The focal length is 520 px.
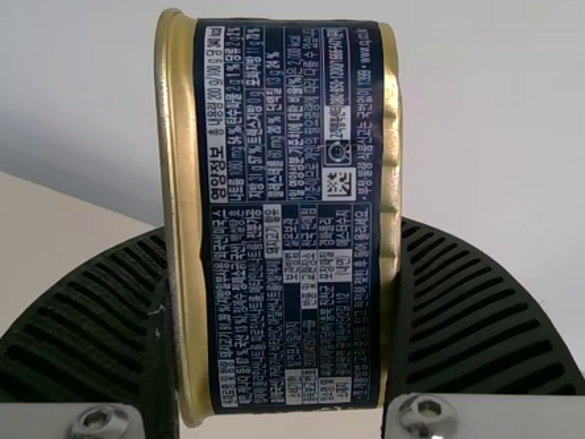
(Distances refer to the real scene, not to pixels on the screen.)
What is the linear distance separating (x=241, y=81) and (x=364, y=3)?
0.436 metres

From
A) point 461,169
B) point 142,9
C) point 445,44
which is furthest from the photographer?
point 461,169

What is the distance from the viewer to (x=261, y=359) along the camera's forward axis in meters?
0.108

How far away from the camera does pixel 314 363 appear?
0.108 metres

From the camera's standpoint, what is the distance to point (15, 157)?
547mm

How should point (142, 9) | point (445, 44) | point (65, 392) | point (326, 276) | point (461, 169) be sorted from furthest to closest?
point (461, 169)
point (445, 44)
point (142, 9)
point (326, 276)
point (65, 392)

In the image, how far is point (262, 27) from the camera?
0.327 feet

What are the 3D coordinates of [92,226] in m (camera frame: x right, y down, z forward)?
(-0.211, 0.007, 0.557)

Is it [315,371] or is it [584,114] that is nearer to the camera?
[315,371]

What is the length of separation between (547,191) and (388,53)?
710 millimetres

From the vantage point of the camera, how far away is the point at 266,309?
10.6cm

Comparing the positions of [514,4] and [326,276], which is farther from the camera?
[514,4]

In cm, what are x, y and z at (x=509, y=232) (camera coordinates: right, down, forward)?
(33.9, 2.1, 78.2)

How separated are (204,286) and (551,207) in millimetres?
761

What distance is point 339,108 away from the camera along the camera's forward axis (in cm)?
10.0

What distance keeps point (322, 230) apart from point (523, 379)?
4.6 cm

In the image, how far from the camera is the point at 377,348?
108 mm

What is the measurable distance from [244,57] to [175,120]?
1.8 centimetres

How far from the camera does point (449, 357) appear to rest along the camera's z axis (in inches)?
3.31

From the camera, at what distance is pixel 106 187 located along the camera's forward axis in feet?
1.973

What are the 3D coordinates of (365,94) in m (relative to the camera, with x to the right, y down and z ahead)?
(0.014, -0.024, 0.100)

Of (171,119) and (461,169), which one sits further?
(461,169)

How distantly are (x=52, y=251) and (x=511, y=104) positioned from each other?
532mm
